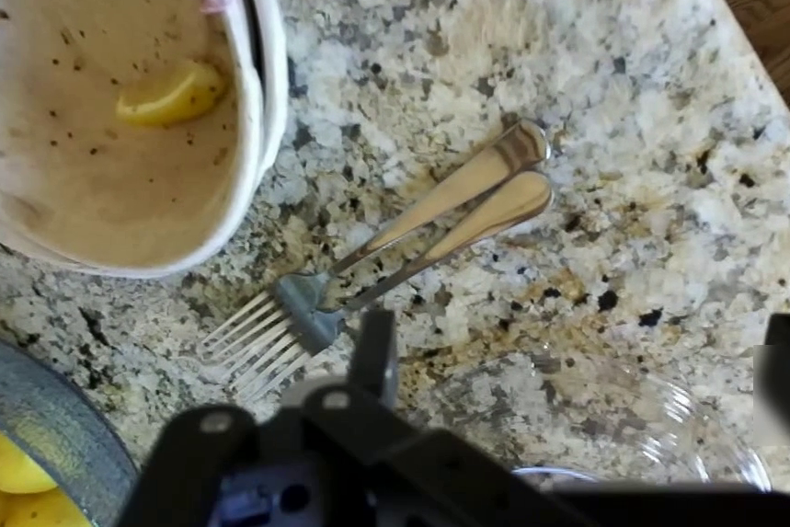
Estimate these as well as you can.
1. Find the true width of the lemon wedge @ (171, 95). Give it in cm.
2 centimeters
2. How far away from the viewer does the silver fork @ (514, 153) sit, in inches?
12 inches
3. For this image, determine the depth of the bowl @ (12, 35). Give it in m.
0.31 meters
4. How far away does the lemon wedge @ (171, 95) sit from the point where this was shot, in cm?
28 centimeters
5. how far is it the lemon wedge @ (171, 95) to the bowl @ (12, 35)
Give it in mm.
98 millimeters
